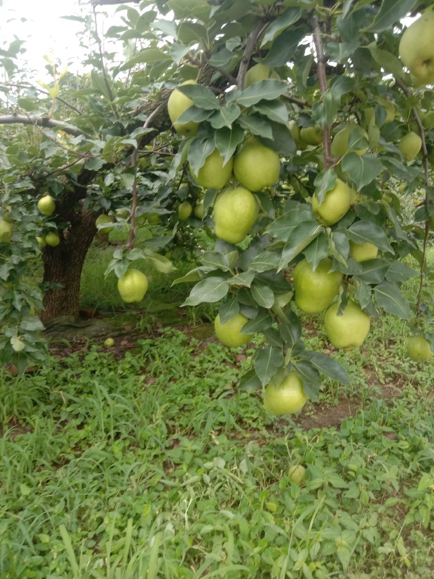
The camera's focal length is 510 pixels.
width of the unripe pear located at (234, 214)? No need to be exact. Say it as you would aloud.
Seven centimetres.
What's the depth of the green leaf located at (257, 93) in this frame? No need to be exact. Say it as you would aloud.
Seventy-nine centimetres.
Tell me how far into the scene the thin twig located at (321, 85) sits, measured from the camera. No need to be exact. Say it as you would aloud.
Seventy-eight centimetres.
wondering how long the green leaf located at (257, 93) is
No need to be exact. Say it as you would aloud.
Ten centimetres.
